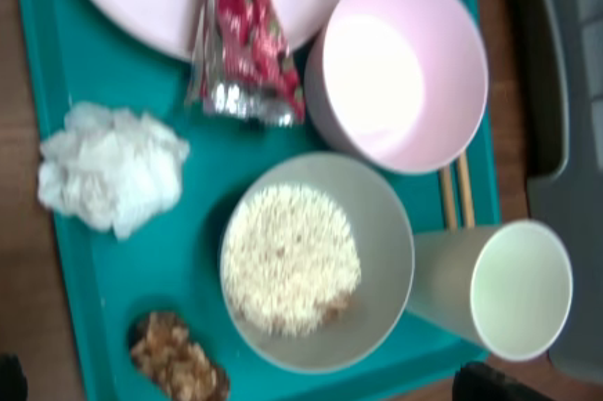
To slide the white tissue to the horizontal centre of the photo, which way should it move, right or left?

right

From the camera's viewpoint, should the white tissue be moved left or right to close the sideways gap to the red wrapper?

right

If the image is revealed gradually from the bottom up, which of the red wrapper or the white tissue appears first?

the white tissue

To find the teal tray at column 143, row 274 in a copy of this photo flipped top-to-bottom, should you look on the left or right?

left

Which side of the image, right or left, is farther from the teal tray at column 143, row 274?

right

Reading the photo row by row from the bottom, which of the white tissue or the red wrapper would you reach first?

the white tissue

